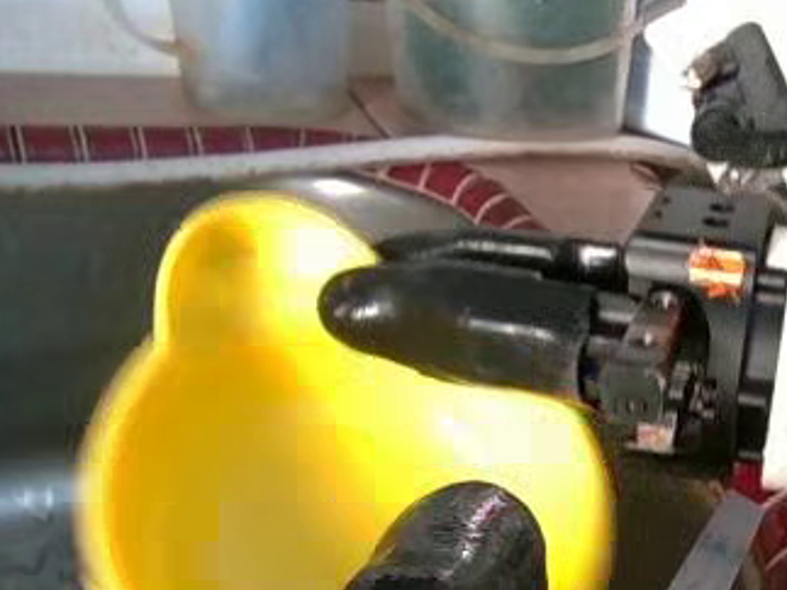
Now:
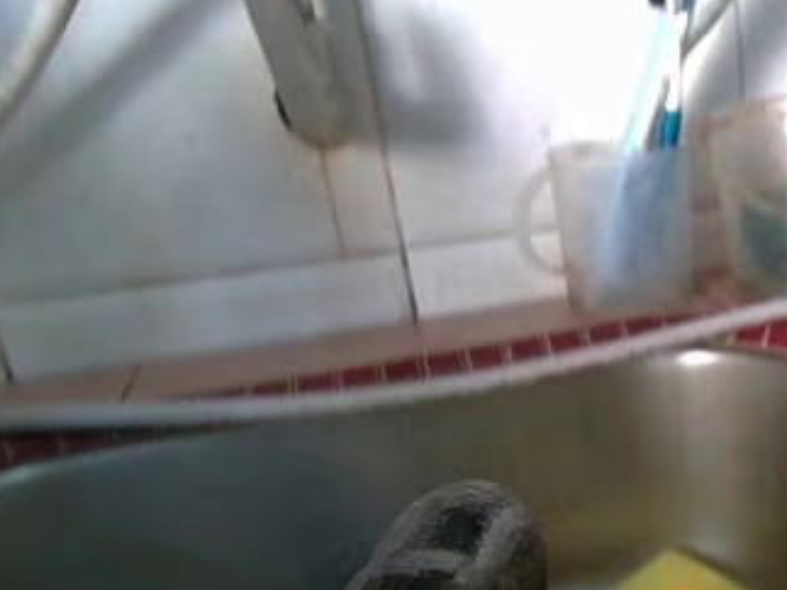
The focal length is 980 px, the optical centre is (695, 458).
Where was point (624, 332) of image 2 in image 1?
[248, 143]
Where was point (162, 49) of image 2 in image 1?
out of view
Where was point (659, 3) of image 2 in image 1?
out of view
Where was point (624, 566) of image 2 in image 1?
hidden
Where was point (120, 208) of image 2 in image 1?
out of view
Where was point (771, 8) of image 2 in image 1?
out of view
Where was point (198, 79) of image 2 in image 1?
out of view
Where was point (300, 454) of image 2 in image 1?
out of view
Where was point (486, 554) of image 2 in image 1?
on the gripper
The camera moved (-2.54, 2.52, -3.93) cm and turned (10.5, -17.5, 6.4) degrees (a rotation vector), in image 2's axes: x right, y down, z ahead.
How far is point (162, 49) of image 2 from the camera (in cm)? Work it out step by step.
In image 1: out of view, so can't triangulate
Depth by eye ≈ 43.8 cm
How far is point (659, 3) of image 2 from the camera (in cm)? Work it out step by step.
In image 1: out of view, so can't triangulate
Depth by eye ≈ 42.5 cm
